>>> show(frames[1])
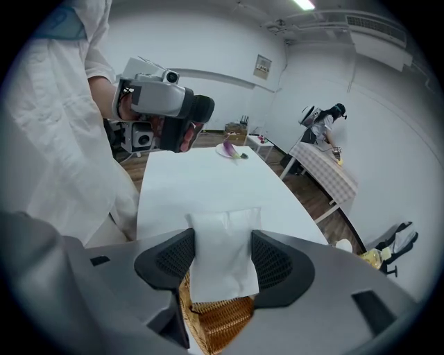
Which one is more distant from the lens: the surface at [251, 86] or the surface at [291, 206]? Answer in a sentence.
Seen from the camera, of the surface at [251, 86] and the surface at [291, 206] the further one is the surface at [251, 86].
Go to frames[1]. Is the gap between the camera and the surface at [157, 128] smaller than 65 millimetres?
No.
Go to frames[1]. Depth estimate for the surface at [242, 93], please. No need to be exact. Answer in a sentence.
In camera coordinates, the surface at [242, 93] has a depth of 2081 millimetres.
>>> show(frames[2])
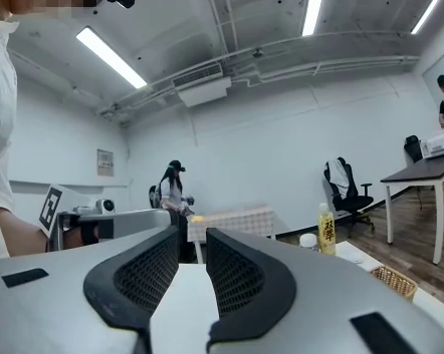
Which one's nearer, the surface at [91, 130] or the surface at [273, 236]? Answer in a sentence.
When the surface at [91, 130] and the surface at [273, 236] are compared by distance to the camera, the closer is the surface at [273, 236].
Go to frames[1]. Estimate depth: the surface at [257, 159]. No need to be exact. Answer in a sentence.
The camera is separated from the surface at [257, 159] by 575 millimetres.
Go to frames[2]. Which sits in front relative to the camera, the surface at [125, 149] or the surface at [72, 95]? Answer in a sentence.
Comparing the surface at [125, 149] and the surface at [72, 95], the smaller distance from the camera belongs to the surface at [72, 95].
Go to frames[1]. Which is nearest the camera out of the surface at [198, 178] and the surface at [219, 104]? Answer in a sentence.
The surface at [198, 178] and the surface at [219, 104] differ in depth, and the closer of them is the surface at [198, 178].
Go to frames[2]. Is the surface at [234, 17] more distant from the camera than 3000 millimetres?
No.
